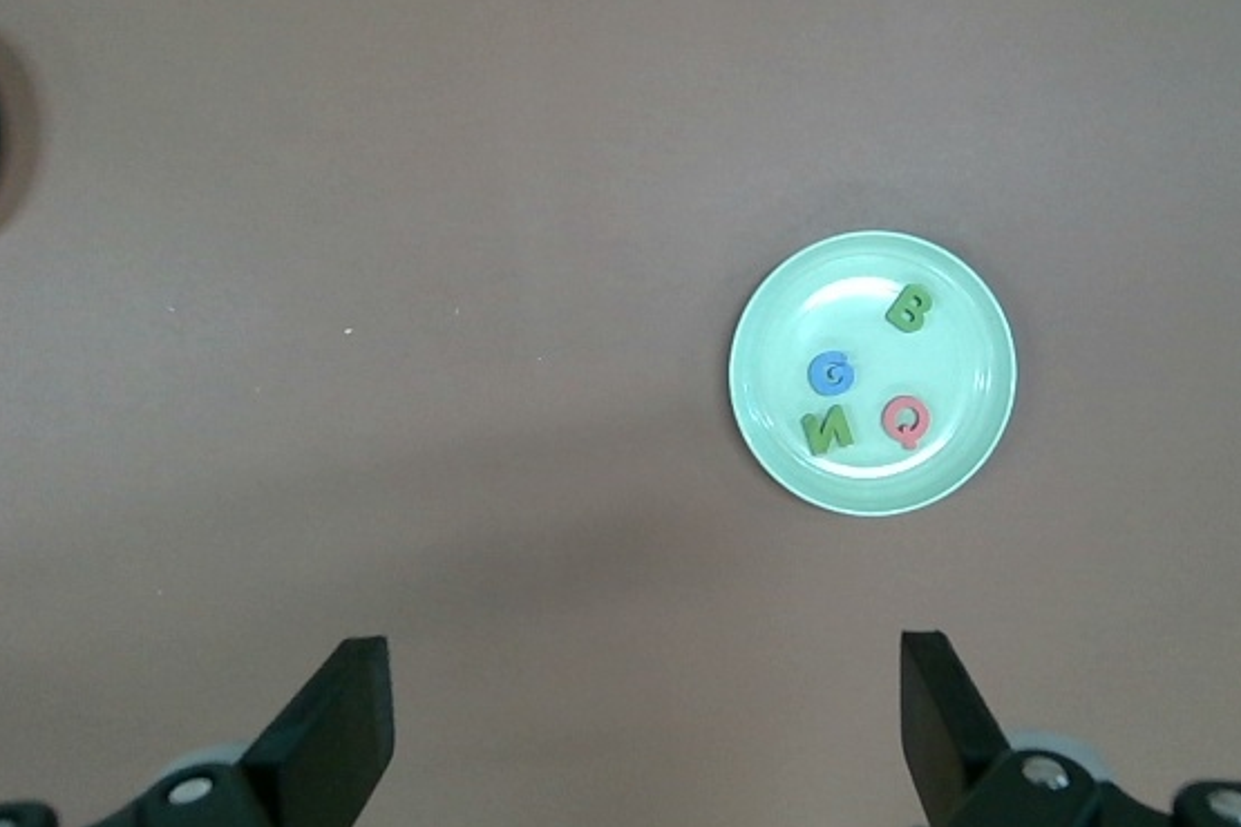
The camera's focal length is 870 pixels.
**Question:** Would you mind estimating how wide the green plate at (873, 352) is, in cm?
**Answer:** About 19.8 centimetres

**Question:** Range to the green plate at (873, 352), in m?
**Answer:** About 0.618 metres

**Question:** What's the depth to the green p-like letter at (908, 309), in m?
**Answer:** About 0.613 metres

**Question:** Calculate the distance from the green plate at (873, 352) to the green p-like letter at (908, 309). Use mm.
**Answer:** About 39 millimetres

